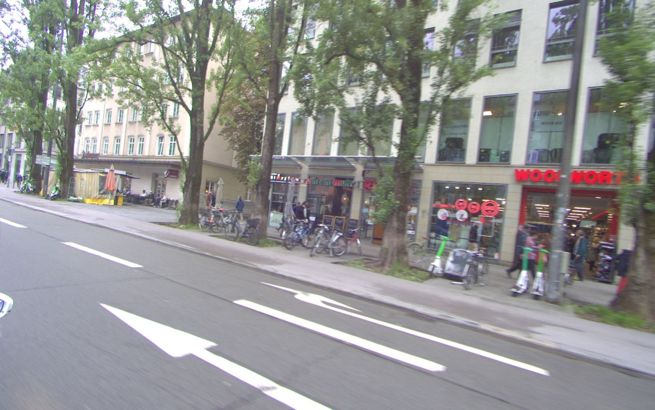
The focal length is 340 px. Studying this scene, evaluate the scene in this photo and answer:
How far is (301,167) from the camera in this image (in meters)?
20.9

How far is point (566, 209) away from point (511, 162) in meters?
7.44

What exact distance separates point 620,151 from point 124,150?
37423mm

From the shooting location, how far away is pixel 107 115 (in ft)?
118

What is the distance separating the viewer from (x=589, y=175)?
1298cm

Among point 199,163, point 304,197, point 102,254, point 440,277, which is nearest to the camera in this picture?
point 102,254

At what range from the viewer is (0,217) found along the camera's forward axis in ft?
37.5

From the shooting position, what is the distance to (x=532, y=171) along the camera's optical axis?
14092 millimetres

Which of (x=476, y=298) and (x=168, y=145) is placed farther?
(x=168, y=145)

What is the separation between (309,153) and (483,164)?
997 cm

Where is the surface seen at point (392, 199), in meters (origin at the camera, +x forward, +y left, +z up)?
(10.26, -1.93, 0.44)

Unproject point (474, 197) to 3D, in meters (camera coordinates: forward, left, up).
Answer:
(18.57, -8.04, 0.86)

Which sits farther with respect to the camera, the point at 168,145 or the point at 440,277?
the point at 168,145

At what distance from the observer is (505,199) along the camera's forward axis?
16798 mm

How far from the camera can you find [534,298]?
8.25 meters

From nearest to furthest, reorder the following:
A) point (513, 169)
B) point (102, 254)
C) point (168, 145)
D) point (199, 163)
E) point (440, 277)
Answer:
point (102, 254) → point (440, 277) → point (513, 169) → point (199, 163) → point (168, 145)

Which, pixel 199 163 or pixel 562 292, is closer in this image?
pixel 562 292

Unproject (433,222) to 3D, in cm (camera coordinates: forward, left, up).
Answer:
(1672, -519, -40)

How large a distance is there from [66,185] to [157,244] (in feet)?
62.2

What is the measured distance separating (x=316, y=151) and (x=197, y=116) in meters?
8.27

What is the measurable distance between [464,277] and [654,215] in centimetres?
393

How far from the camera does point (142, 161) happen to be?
31.2 m

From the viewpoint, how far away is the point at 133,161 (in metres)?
29.1
